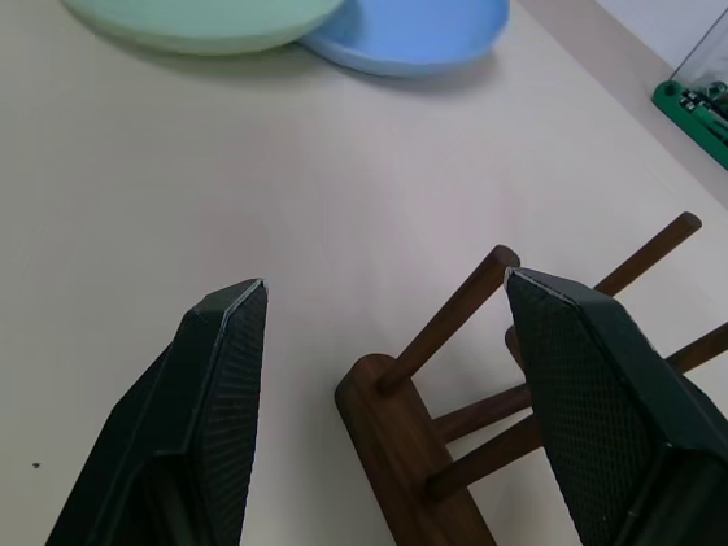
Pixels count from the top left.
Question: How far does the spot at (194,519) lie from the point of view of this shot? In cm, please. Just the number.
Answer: 6.3

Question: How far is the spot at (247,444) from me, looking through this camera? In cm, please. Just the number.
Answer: 8.0

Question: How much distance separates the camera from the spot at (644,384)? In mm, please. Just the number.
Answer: 66

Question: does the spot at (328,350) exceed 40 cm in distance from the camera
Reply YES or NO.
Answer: NO

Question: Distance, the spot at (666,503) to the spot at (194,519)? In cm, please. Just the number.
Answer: 5.7

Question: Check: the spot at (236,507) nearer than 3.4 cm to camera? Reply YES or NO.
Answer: NO

